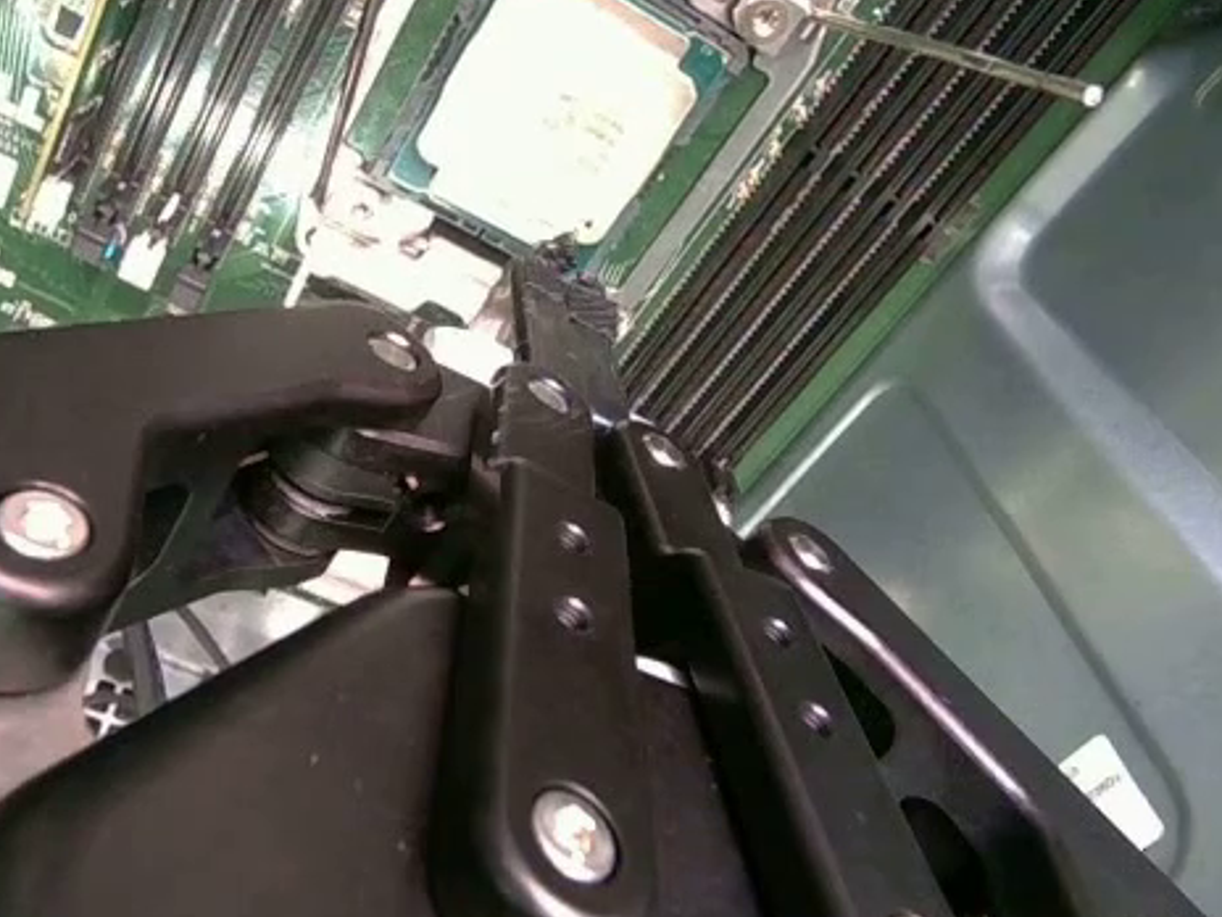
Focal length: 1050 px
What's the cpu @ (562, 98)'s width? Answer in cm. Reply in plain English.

The width of the cpu @ (562, 98) is 4.2 centimetres.

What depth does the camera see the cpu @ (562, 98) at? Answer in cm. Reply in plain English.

The cpu @ (562, 98) is at a depth of 19.3 centimetres.

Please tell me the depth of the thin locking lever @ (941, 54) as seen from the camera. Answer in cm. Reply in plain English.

In this image, the depth of the thin locking lever @ (941, 54) is roughly 15.0 centimetres.

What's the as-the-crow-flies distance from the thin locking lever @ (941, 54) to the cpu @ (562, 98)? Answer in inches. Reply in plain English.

A straight line from the thin locking lever @ (941, 54) to the cpu @ (562, 98) would be 2.6 inches long.

